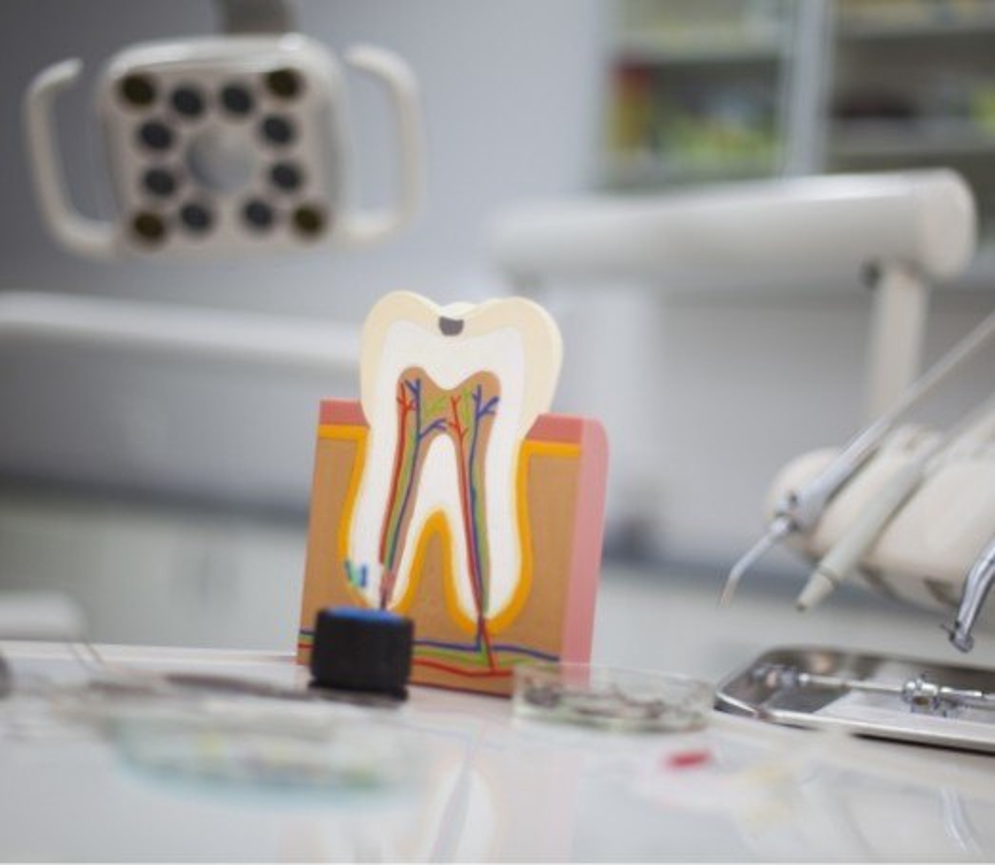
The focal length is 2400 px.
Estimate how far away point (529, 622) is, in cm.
110.4
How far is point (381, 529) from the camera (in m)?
1.14
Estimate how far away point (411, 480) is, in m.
1.14
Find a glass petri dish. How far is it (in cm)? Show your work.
Location: (611, 698)
Opposite edges: (514, 691), (710, 706)
Size in the image = √((710 - 514)² + (706 - 691)²) = 197 px
True size ≈ 8.6 cm
Distance = focal length × true size / size in the image = 2400 × 8.6 / 197 = 104.8 cm
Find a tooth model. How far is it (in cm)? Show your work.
Location: (459, 491)
Opposite edges: (429, 301), (482, 689)
Size in the image = √((482 - 429)² + (689 - 301)²) = 392 px
True size ≈ 18.5 cm
Distance = focal length × true size / size in the image = 2400 × 18.5 / 392 = 113.3 cm
